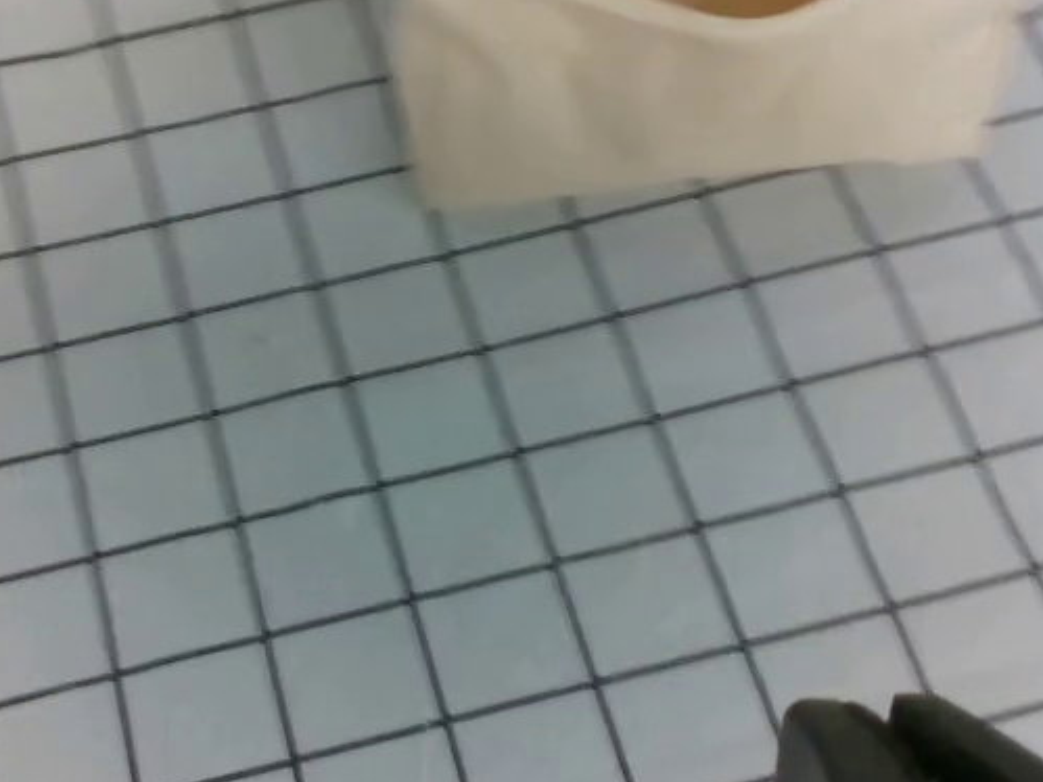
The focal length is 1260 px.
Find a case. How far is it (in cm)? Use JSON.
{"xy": [686, 59], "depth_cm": 38.9}
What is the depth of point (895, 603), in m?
0.41
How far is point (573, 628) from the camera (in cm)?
41.1
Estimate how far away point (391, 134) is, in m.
0.49
